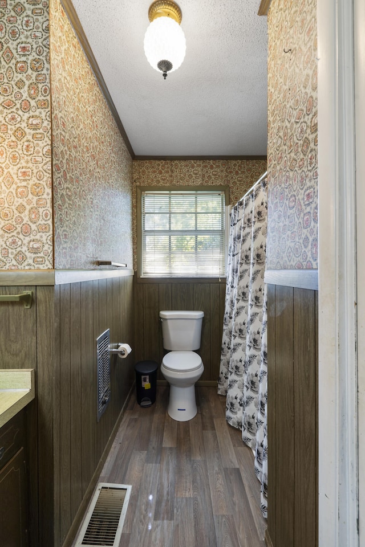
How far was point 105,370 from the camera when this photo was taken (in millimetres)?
1750

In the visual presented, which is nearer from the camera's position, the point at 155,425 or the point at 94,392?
the point at 94,392

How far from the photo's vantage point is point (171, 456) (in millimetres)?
1751

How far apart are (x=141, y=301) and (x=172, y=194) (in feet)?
4.06

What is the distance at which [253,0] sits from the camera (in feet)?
3.92

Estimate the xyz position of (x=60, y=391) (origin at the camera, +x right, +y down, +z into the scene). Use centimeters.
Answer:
(-53, 51, 111)

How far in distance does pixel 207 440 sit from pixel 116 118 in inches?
101

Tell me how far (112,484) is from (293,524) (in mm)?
1070

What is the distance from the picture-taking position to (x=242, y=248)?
2043mm

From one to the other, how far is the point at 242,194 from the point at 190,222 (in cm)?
65

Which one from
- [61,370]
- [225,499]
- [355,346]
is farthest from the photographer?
[225,499]

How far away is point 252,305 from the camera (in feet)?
5.98

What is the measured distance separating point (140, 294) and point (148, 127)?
1609 mm

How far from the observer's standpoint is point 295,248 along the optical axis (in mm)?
921

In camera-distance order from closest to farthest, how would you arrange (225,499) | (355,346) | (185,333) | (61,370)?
1. (355,346)
2. (61,370)
3. (225,499)
4. (185,333)

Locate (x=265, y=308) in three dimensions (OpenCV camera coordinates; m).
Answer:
(0.50, 0.21, 1.54)

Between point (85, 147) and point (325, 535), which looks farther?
point (85, 147)

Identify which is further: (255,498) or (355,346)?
(255,498)

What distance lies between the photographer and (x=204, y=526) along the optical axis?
1.28 metres

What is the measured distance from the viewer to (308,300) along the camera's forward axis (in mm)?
822

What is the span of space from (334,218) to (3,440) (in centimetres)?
124

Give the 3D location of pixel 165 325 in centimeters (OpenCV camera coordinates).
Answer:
(-17, 52, 262)

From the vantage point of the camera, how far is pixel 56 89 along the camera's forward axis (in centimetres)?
107
